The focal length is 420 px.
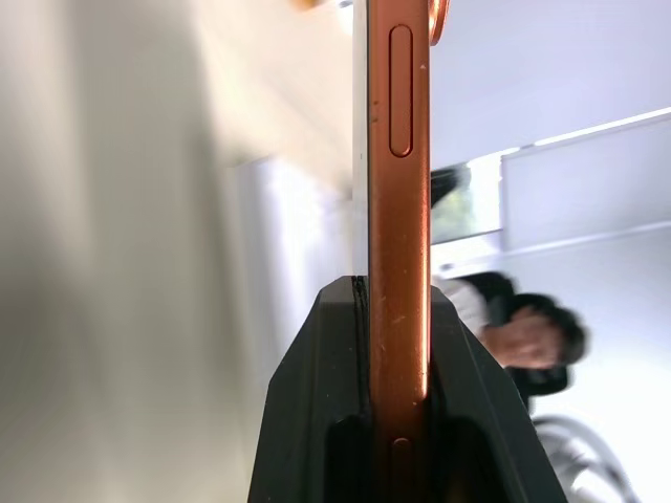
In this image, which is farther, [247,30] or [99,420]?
[247,30]

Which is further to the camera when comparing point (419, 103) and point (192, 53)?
point (192, 53)

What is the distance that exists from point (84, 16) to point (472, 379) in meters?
0.15

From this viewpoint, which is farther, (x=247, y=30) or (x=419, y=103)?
(x=247, y=30)

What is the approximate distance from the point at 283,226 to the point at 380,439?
0.17m

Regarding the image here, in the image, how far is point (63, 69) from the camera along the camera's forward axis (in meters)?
0.12

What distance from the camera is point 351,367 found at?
6.5 cm

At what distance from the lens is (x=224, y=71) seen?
201 millimetres

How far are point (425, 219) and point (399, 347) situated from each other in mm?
20

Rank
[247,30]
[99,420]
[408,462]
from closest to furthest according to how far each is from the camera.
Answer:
[408,462], [99,420], [247,30]

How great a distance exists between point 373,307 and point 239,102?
0.18m

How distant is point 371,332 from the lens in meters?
0.06

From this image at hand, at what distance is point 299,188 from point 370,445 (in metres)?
0.21

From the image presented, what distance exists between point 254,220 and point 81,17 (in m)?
0.10

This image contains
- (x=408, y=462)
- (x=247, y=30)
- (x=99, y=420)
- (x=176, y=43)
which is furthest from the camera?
(x=247, y=30)

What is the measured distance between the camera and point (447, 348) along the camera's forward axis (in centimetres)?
6.9

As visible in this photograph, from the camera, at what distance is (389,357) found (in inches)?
2.42

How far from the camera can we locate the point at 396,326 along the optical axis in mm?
61

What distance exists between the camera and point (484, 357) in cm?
6.9

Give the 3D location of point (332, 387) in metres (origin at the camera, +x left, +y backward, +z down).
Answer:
(0.001, -0.062, 0.020)

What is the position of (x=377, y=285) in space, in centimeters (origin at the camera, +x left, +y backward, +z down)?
(-0.6, -6.2, 0.5)

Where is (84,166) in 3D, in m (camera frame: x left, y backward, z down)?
(0.073, -0.118, -0.025)

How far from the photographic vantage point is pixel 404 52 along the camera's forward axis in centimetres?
6.5
